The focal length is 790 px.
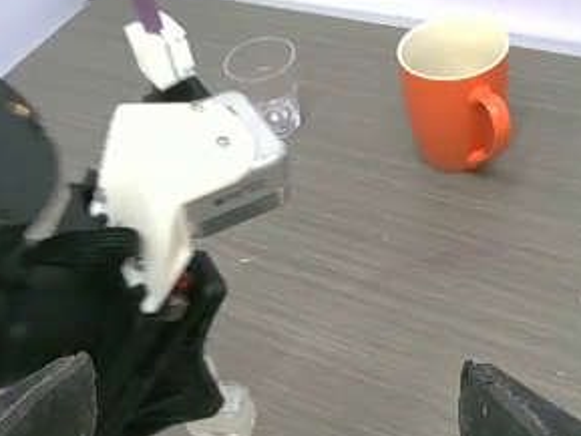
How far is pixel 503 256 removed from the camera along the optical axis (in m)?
0.579

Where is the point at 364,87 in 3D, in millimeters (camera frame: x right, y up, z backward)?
(70, 122, -756)

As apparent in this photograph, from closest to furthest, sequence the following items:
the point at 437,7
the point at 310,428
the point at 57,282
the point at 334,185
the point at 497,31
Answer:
the point at 57,282
the point at 310,428
the point at 497,31
the point at 334,185
the point at 437,7

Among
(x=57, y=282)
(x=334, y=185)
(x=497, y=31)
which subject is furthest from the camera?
(x=334, y=185)

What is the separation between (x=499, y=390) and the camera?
120 millimetres

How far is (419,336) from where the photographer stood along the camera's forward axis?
1.785ft

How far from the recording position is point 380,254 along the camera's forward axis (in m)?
0.604

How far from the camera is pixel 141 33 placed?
27.3cm

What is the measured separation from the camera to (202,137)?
262 millimetres

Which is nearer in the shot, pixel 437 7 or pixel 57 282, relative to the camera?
pixel 57 282

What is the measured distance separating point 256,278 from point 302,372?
99mm

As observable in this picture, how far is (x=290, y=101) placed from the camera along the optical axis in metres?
0.708

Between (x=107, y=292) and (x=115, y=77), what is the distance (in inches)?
23.94

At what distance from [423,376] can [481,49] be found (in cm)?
26.2

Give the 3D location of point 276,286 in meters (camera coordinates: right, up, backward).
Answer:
(-0.011, -0.053, -0.601)

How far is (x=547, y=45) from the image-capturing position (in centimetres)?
76.5

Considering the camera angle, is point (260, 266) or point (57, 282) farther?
point (260, 266)

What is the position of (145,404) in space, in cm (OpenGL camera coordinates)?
(-6.2, -8.0, -33.3)

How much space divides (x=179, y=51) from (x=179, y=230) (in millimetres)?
63

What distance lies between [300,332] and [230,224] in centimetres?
30.5

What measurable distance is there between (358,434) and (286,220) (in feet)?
0.691

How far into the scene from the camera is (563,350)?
514mm
